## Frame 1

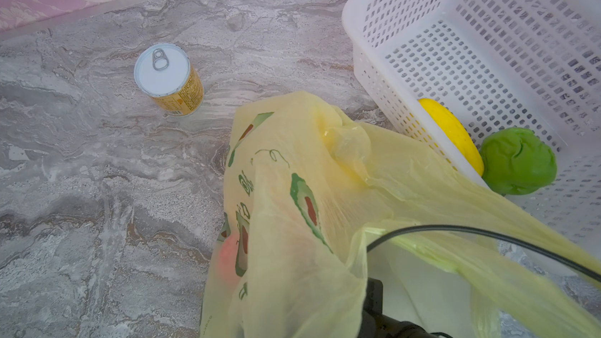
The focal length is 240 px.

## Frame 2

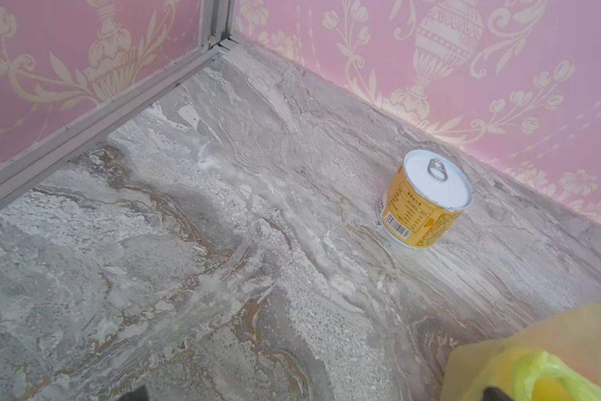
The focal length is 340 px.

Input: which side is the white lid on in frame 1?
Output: left
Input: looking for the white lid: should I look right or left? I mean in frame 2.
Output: right
